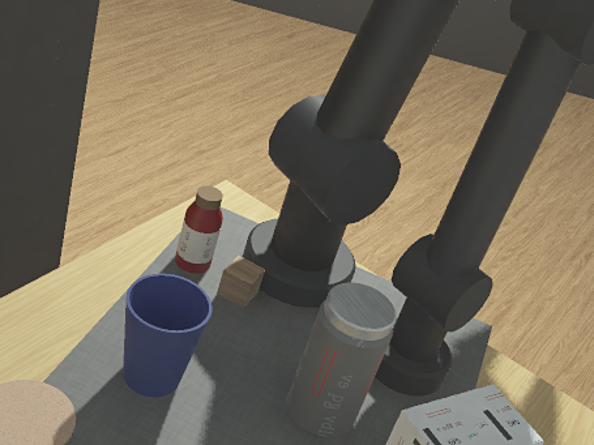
Say which is more distant from the camera: the jar seen at 341,359 or the cube seen at 240,281.
=> The cube
How far is the jar seen at 341,359 located from the cube seen at 240,281?
=> Approximately 21.3 centimetres
depth check: the spot at pixel 410,392 vs the cup seen at 157,347, which is farther
=> The spot at pixel 410,392
What depth would a depth sensor at the camera report for the bottle seen at 200,231?
=> Approximately 103.7 centimetres
Is it the spot at pixel 39,226 or the spot at pixel 409,332 that's closer to the camera?
=> The spot at pixel 409,332
Need to know how much deeper the spot at pixel 196,184 is than the spot at pixel 359,179.
=> Approximately 168.5 centimetres
How far off is the cup seen at 157,347 from the bottle seen at 200,231?
=> Approximately 21.6 centimetres
What's the z-distance of the spot at pixel 294,230 from the camera?
=> Approximately 105.1 centimetres
